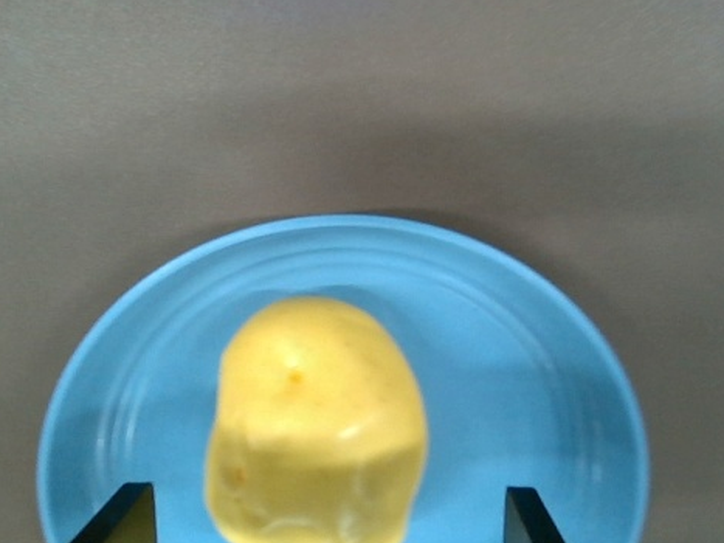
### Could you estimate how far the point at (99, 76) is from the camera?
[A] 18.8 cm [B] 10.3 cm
[A]

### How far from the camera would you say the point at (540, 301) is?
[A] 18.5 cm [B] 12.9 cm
[A]

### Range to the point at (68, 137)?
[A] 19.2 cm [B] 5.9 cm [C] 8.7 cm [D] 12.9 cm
[A]

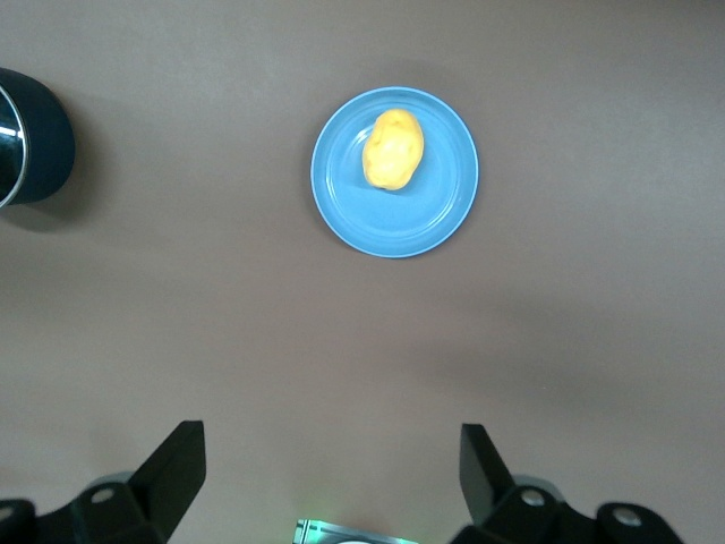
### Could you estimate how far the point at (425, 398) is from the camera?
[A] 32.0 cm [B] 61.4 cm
[B]

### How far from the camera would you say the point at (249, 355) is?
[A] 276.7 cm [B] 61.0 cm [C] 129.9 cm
[B]

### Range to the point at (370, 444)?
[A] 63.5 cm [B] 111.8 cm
[A]

